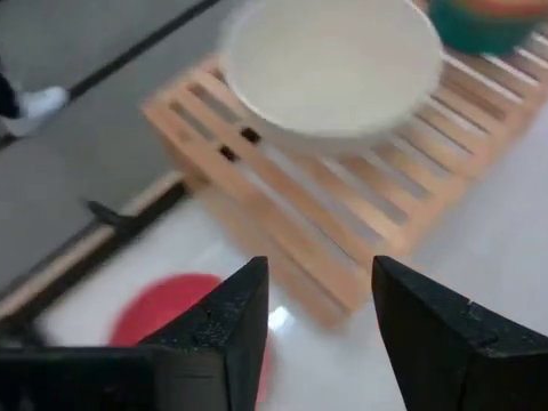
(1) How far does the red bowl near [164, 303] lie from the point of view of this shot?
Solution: Its depth is about 0.38 m.
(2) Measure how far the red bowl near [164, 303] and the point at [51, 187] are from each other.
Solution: The distance is about 1.47 m.
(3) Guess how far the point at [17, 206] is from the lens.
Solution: About 1.56 m.
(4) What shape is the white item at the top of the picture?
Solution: It is rounded, like an oval from this angle.
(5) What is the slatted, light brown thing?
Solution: A wooden rack
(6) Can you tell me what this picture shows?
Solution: A black gripper is held over a white surface with a round red item and a slatted wooden rack, which has a rounded white item and something green and orange on it.
